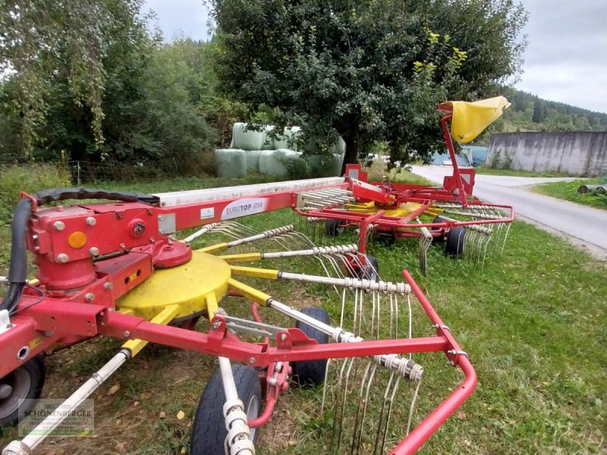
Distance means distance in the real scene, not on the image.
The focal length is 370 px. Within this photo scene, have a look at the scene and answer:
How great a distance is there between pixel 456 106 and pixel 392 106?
12.1 ft

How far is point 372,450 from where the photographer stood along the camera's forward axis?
6.09 feet

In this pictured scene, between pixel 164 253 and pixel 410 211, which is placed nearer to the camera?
pixel 164 253

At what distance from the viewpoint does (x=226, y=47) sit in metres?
9.02

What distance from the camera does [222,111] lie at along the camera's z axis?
16.4 m

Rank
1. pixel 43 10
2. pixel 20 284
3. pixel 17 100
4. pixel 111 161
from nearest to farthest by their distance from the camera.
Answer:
pixel 20 284, pixel 43 10, pixel 17 100, pixel 111 161

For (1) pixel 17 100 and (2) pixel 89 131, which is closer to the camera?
(1) pixel 17 100

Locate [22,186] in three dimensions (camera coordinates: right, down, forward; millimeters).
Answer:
(-4747, -698, 6211)

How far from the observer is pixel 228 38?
8.38m

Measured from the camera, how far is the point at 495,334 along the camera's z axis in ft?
9.90

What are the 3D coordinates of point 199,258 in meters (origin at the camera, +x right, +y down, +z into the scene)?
(-0.70, 0.21, 2.50)

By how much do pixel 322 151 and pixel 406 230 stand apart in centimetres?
368

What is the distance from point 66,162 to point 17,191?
4016mm

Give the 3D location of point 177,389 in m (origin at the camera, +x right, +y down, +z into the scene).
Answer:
(-0.76, 0.98, 2.23)

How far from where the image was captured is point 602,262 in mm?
5156

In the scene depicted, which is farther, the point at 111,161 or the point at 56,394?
the point at 111,161

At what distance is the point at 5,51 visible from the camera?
186 inches

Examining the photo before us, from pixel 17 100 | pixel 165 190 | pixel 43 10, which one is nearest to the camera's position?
pixel 43 10

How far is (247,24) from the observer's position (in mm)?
8117

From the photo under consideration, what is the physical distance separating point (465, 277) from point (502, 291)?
1.34ft

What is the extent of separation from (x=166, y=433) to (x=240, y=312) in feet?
4.42

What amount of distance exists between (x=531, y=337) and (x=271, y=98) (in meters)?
6.81

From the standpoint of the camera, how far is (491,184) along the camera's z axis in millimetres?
15711
